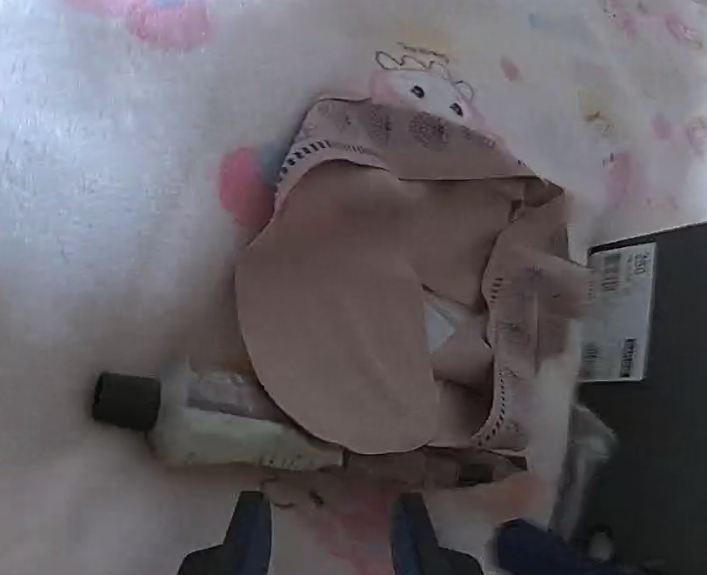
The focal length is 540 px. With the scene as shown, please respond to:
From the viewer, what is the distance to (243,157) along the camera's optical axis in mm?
152

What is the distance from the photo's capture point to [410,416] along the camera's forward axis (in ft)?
0.547

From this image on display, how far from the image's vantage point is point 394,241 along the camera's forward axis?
17.9 cm

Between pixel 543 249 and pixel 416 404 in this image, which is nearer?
pixel 416 404

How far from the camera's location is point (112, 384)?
0.363ft

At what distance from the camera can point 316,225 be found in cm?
16.1

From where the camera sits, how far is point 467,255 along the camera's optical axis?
0.672 ft

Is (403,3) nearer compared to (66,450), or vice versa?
(66,450)

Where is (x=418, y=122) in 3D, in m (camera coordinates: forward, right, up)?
(0.206, 0.026, 0.066)

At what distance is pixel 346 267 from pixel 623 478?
0.182 metres

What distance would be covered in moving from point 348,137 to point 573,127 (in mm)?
198

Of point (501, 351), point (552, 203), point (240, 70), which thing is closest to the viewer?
point (240, 70)

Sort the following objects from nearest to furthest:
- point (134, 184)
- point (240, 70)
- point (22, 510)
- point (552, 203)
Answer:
point (22, 510)
point (134, 184)
point (240, 70)
point (552, 203)

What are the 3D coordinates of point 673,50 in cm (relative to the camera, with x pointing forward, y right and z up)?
(62.5, 46.2, 36.5)

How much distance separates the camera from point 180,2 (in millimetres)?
142

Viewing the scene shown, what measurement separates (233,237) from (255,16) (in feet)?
0.262

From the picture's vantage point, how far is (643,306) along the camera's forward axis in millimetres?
277

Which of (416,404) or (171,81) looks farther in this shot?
(416,404)

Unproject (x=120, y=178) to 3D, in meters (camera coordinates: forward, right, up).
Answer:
(0.124, -0.058, 0.029)

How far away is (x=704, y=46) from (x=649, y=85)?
0.249 metres

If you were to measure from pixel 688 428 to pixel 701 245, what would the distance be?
4.50 inches

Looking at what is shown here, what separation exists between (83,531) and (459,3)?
28.1cm

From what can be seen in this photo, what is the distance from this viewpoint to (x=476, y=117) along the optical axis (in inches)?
9.24
